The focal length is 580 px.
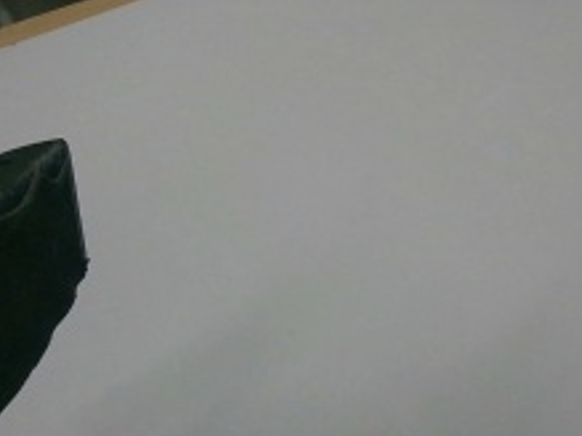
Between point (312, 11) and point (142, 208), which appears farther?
point (312, 11)

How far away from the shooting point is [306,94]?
296mm

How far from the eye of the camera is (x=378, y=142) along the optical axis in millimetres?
258

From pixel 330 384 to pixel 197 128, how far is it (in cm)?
15.6

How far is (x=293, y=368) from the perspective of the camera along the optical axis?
0.570ft

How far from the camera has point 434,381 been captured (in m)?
0.17

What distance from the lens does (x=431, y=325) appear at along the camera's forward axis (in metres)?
0.18

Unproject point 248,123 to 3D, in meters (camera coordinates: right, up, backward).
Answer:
(-0.021, 0.046, -0.281)

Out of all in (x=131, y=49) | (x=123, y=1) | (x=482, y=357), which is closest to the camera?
(x=482, y=357)

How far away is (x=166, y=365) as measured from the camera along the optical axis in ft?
0.59

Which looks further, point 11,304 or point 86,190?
point 86,190

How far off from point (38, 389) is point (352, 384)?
9.5 cm

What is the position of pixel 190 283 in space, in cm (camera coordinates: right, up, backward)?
(-3.5, -2.3, -20.5)

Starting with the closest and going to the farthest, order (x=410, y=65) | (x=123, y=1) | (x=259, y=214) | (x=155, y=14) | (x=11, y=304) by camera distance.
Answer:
(x=11, y=304) < (x=259, y=214) < (x=410, y=65) < (x=155, y=14) < (x=123, y=1)

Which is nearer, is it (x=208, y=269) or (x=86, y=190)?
(x=208, y=269)

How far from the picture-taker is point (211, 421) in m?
0.16

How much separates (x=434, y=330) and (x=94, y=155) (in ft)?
0.59

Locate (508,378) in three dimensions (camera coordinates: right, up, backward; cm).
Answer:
(6.2, -4.5, -16.3)

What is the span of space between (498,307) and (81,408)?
130 mm

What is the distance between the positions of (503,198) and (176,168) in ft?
0.46

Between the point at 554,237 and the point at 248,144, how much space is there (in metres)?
0.14

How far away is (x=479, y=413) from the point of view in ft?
0.51

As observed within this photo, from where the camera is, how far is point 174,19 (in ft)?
1.29
